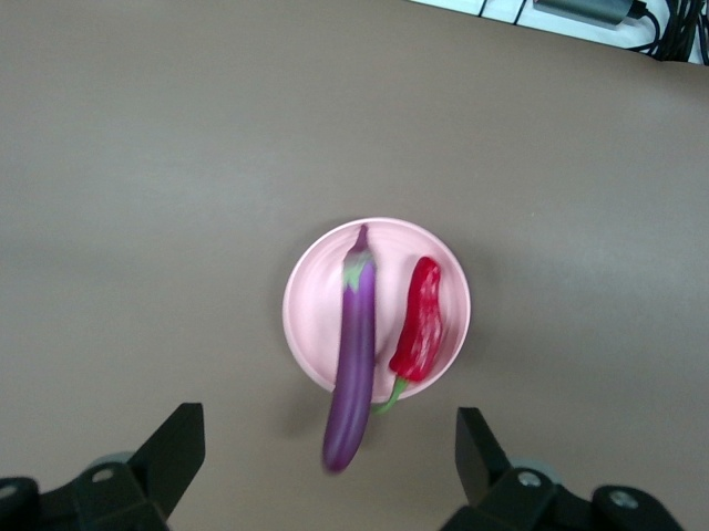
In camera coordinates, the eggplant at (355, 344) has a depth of 0.440 meters.
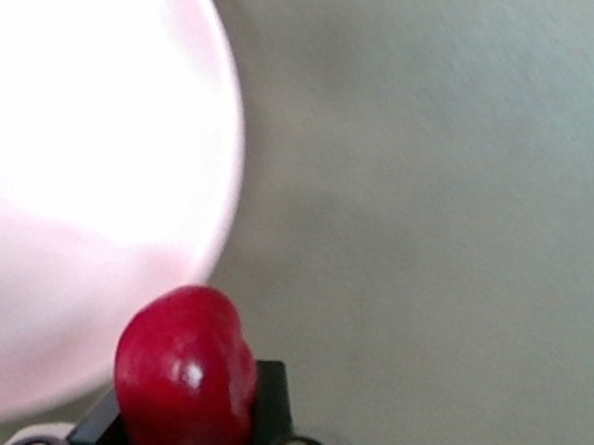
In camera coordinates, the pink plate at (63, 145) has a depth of 0.214 meters.
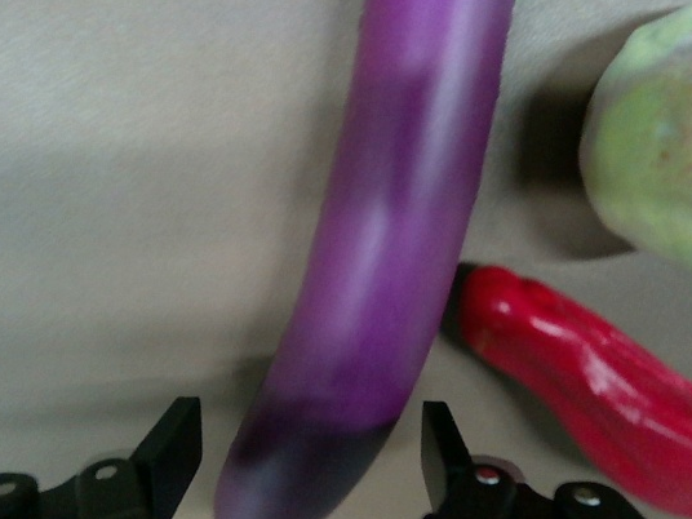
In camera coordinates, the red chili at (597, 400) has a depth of 0.144 meters.
